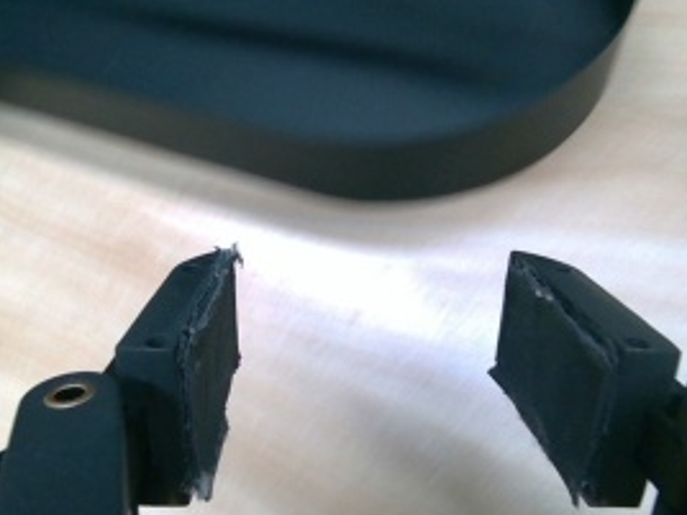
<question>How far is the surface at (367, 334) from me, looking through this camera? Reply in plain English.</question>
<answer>152 mm.</answer>
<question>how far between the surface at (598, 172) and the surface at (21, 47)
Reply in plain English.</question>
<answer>Best guess: 238 mm.</answer>
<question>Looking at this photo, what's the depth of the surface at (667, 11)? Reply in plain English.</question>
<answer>It's about 198 mm away.</answer>
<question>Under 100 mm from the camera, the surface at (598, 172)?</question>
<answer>no</answer>
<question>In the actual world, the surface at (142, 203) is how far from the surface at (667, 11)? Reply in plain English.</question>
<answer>Best guess: 193 mm.</answer>
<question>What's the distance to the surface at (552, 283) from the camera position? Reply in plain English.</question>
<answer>Its depth is about 90 mm.</answer>
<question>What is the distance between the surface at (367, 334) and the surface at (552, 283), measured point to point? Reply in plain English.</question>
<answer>About 69 mm apart.</answer>
